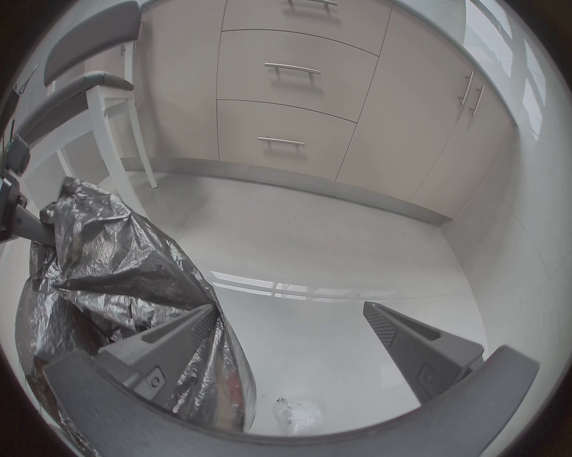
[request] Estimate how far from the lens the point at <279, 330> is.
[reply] Approximately 29.9 cm
